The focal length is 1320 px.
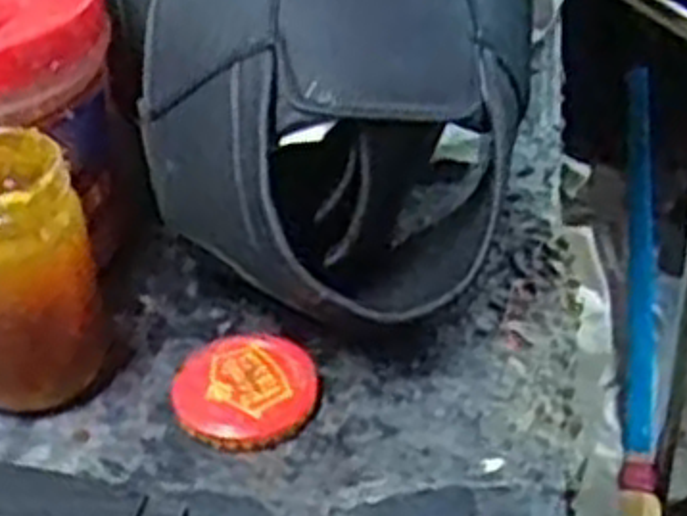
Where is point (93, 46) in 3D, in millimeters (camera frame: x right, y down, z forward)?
(-106, -89, 552)

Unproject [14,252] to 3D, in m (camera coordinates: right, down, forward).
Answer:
(-0.124, -0.002, 0.494)

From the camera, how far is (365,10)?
1.767 feet

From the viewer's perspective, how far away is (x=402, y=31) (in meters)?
0.542

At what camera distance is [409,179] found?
657 millimetres

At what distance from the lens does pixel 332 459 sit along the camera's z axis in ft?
1.712

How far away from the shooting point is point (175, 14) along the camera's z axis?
56.8cm

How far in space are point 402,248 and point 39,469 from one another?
19.5 cm

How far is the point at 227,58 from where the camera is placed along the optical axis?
0.553 meters

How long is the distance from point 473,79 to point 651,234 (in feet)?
3.297

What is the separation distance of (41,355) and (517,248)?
0.224 metres

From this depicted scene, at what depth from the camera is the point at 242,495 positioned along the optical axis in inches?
20.10

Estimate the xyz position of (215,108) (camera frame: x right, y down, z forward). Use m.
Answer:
(-0.053, -0.062, 0.545)

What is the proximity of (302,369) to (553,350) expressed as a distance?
108mm

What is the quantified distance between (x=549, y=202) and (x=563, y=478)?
17.4cm

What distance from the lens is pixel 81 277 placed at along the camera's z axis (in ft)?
1.752

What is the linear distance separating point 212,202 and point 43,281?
0.076m

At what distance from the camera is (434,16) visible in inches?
21.73
